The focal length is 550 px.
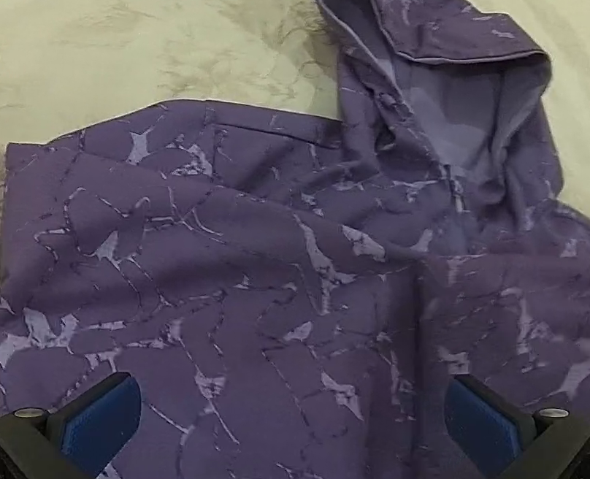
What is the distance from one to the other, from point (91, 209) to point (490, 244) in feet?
0.785

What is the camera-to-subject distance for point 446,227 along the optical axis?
1.068ft

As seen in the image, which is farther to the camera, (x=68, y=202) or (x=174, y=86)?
(x=174, y=86)

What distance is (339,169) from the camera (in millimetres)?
298

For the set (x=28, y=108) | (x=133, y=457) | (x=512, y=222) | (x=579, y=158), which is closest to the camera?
(x=133, y=457)

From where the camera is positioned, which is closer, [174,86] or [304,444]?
[304,444]

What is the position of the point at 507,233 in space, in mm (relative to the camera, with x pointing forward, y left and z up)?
(339, -140, 5)

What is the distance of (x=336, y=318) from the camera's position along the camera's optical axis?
25.6 cm

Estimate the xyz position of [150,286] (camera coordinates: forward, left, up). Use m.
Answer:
(0.222, 0.060, -0.019)

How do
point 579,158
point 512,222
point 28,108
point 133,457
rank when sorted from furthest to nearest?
point 579,158 > point 512,222 > point 28,108 > point 133,457

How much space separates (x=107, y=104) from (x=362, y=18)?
189 mm

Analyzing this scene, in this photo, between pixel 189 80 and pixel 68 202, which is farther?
pixel 189 80

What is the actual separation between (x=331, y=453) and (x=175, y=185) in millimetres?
137

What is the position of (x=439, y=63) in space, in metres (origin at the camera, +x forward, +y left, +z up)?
(0.367, -0.103, 0.128)

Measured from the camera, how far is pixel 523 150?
0.376 meters

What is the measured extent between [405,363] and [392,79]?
0.199 metres

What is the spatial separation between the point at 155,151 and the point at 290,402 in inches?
5.34

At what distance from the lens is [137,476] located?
18.0cm

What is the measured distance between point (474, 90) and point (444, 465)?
0.274m

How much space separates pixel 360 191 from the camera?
0.995ft

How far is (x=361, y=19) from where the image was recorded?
1.181 ft

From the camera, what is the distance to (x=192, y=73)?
1.022 feet

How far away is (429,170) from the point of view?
0.331m
